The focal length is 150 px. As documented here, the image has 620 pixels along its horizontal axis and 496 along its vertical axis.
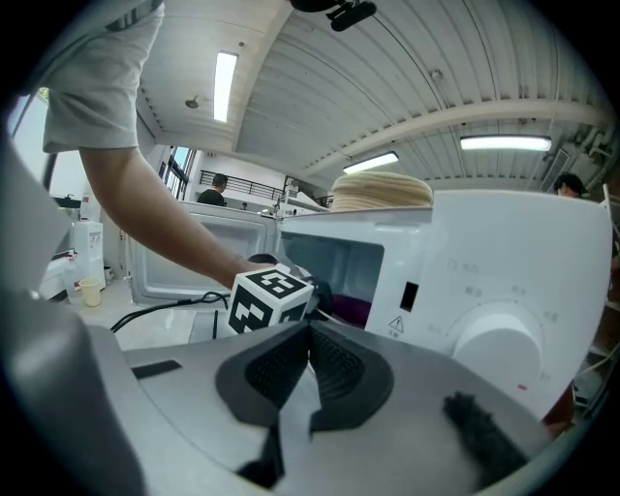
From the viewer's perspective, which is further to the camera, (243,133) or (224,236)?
(243,133)

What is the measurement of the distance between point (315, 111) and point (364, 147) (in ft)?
3.035

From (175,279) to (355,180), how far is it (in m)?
0.454

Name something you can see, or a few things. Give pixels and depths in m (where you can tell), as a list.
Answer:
- warning-triangle label (397, 325): 0.096 m
- dial (499, 339)
- ribbed ceiling (387, 77)

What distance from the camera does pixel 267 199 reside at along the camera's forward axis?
5.696 meters

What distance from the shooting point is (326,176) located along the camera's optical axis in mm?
3325

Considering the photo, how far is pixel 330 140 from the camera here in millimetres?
2146

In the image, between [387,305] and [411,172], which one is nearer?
[387,305]

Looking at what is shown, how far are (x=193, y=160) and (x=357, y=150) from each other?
5838 millimetres

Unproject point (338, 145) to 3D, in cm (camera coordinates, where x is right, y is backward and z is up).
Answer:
(49.1, -224.5, 180.1)

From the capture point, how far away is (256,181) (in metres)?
5.350

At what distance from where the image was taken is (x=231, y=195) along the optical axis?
16.796 feet

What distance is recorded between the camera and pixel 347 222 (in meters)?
0.158

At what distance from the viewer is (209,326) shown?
25.4 cm

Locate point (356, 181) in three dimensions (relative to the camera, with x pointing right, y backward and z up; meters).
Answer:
(0.080, -0.240, 0.118)

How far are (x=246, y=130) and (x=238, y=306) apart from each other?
2937 mm

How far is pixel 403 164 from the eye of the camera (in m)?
2.298

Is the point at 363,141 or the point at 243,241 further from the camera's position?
the point at 363,141
